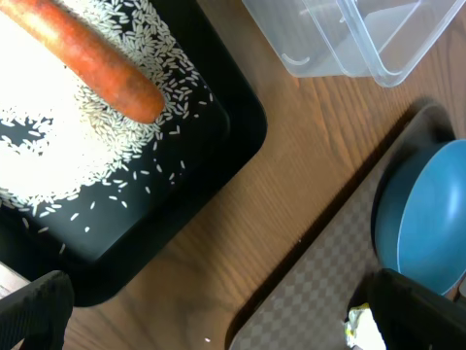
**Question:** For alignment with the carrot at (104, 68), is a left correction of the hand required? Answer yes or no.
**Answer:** yes

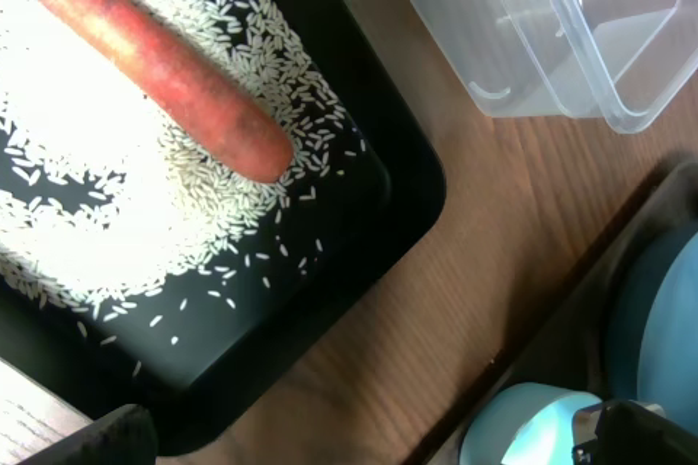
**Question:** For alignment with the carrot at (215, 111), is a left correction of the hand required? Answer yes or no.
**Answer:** yes

